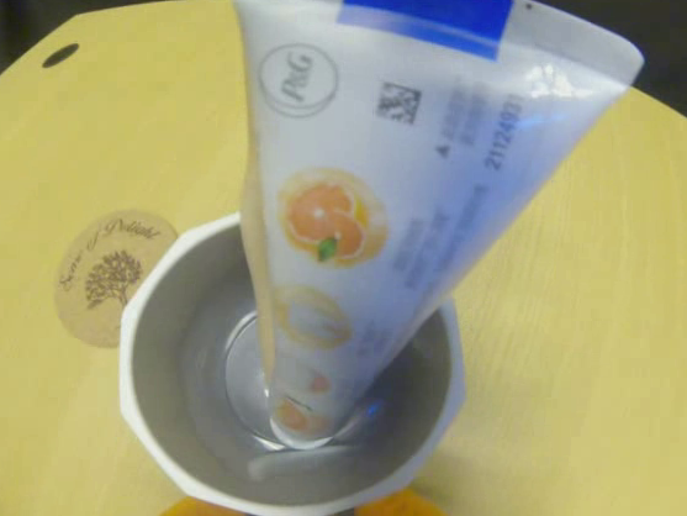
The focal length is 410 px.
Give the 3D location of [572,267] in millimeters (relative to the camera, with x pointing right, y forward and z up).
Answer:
(140, 212, -2)

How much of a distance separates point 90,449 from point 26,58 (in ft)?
1.988

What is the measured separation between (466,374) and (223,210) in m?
0.173

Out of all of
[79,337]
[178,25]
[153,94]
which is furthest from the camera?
[178,25]

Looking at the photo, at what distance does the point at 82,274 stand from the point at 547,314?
0.920ft

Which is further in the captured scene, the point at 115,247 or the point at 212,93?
the point at 212,93

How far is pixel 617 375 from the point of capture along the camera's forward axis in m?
0.182

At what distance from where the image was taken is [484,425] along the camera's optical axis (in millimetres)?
176

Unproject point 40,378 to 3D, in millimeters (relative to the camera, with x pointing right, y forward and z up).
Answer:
(-187, 180, -80)

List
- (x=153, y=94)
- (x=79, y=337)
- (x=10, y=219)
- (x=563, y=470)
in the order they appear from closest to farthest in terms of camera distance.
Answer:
(x=563, y=470), (x=79, y=337), (x=10, y=219), (x=153, y=94)

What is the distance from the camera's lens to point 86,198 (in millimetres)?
237

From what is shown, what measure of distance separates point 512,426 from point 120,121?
0.366 metres

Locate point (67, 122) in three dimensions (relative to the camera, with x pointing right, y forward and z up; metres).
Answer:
(-0.245, 0.278, 0.151)

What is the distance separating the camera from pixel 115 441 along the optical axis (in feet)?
0.550

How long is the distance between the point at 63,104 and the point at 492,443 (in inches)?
18.44

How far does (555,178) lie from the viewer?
24.0 centimetres

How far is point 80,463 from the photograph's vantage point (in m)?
0.160

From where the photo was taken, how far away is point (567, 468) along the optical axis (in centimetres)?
16.2

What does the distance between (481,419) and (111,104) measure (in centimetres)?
38.5

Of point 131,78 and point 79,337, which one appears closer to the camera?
point 79,337

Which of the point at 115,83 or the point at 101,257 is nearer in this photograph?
the point at 101,257

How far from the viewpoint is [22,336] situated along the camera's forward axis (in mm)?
192

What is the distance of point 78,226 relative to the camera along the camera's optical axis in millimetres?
226
